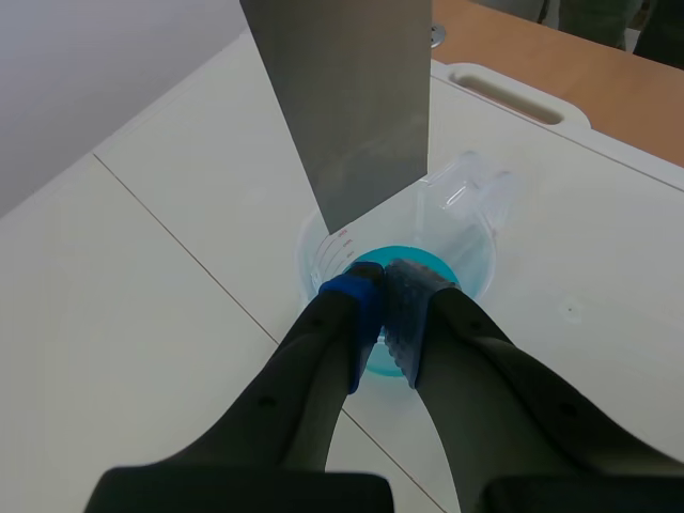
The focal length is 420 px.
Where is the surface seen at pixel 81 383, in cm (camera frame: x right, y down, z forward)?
(-19.0, 8.5, 30.0)

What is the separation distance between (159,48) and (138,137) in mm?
184

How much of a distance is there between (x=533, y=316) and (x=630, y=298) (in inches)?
2.28

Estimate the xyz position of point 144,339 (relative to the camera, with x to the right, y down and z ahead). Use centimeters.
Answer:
(-14.8, 5.4, 30.8)

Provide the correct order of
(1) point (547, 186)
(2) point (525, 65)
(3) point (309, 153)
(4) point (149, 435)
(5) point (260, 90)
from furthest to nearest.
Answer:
1. (2) point (525, 65)
2. (5) point (260, 90)
3. (1) point (547, 186)
4. (4) point (149, 435)
5. (3) point (309, 153)

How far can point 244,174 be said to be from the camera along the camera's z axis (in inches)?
14.41

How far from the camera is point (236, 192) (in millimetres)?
358

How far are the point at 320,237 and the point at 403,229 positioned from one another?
0.055 meters

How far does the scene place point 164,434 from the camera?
0.890ft

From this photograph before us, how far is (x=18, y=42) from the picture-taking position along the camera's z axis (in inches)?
16.90

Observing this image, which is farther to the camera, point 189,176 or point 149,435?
point 189,176

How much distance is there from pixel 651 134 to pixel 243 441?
2.266ft

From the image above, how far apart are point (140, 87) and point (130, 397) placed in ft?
1.378

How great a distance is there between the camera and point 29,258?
0.367m

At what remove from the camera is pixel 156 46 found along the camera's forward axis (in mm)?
522

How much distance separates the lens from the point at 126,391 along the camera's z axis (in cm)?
29.0

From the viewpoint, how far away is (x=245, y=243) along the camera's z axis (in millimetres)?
331

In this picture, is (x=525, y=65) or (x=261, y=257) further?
(x=525, y=65)

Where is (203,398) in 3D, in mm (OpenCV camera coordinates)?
(-94, 88, 278)

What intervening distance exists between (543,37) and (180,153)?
2.071ft

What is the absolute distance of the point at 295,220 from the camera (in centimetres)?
33.2

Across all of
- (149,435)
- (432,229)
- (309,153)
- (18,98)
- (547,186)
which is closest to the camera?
(309,153)

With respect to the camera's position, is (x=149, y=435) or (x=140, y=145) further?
(x=140, y=145)
